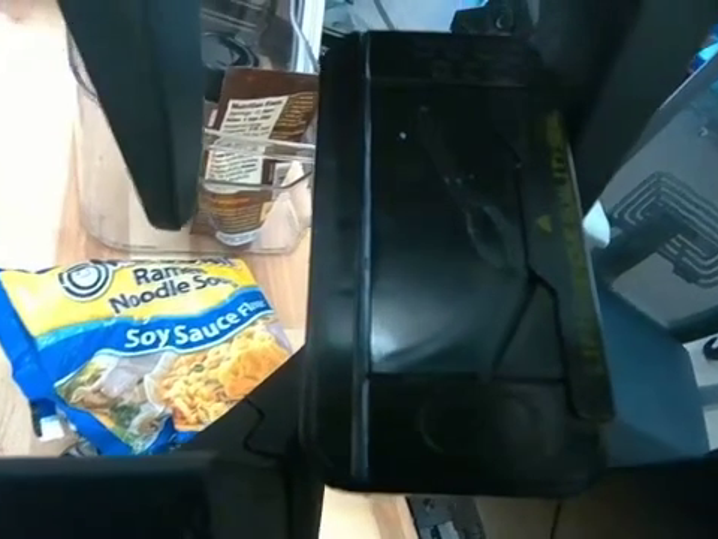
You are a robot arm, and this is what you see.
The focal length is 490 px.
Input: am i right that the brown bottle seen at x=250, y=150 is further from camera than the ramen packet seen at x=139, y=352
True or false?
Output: True.
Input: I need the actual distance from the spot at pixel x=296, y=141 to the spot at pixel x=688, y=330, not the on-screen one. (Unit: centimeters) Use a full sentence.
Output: The vector from the spot at pixel x=296, y=141 to the spot at pixel x=688, y=330 has a length of 125.7 centimeters.
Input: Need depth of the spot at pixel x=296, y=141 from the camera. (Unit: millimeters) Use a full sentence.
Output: Along the camera's viewing axis, the spot at pixel x=296, y=141 is 287 millimeters out.
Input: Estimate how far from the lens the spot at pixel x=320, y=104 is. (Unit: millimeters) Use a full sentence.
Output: In this image, the depth of the spot at pixel x=320, y=104 is roughly 61 millimeters.
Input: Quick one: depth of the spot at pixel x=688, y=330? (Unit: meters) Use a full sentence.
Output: From the viewpoint of this photo, the spot at pixel x=688, y=330 is 1.189 meters away.
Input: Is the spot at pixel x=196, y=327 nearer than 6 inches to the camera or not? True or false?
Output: False.
